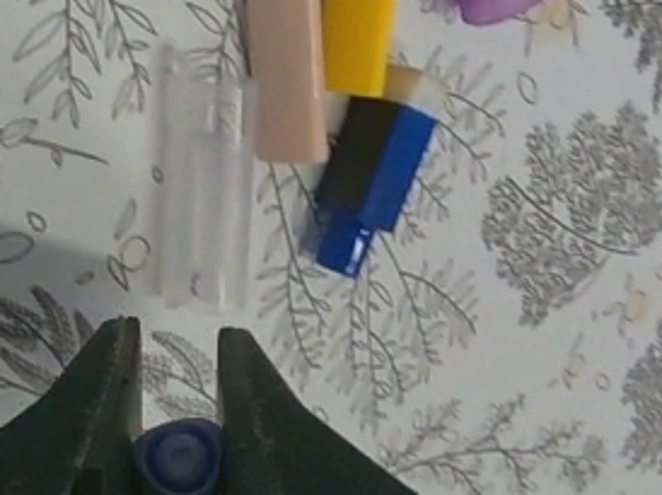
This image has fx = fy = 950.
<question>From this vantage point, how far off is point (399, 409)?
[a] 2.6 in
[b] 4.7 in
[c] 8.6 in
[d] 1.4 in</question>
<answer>c</answer>
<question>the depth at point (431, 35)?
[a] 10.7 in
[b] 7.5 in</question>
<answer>b</answer>
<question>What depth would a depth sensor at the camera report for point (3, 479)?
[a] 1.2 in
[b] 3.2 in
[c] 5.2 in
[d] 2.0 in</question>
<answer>b</answer>
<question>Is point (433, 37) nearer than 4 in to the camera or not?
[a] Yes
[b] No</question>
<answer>b</answer>
